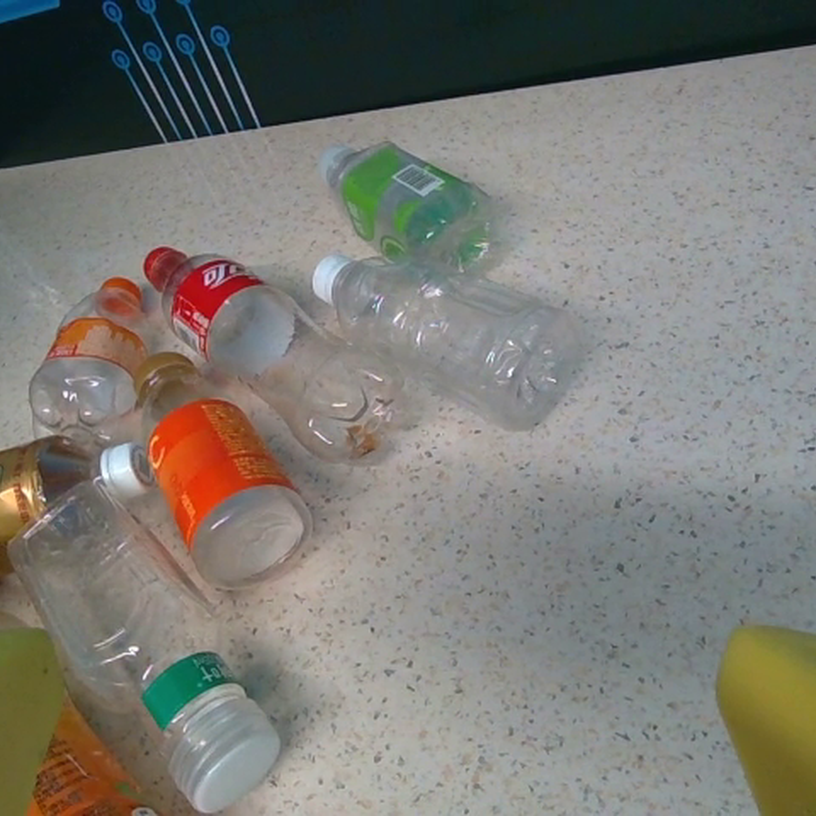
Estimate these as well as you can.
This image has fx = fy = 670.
To help someone find the yellow bottle at (80, 777), should I tell them to look left of the orange-capped bottle at (240, 510) in the image?
Answer: yes
To carry the orange-capped bottle at (240, 510) over to the yellow bottle at (80, 777), should the arm head toward the left side of the frame?
Answer: yes
